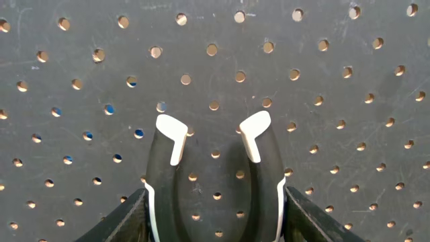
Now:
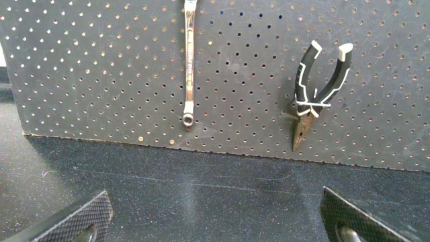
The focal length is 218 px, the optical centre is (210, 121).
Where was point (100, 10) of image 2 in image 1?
out of view
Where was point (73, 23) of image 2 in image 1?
out of view
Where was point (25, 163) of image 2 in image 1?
out of view
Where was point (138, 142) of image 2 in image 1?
out of view
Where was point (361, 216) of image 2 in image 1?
on the gripper
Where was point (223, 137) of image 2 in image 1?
out of view
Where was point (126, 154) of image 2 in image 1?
out of view
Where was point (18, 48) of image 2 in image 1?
out of view
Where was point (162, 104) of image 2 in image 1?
out of view
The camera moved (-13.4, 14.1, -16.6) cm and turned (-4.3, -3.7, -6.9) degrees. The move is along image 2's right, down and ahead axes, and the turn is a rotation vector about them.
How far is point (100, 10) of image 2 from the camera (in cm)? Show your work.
Same point in image 1: out of view, so can't triangulate
Depth ~ 29.7 cm
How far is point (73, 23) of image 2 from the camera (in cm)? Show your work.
Same point in image 1: out of view, so can't triangulate
Depth ~ 30.5 cm
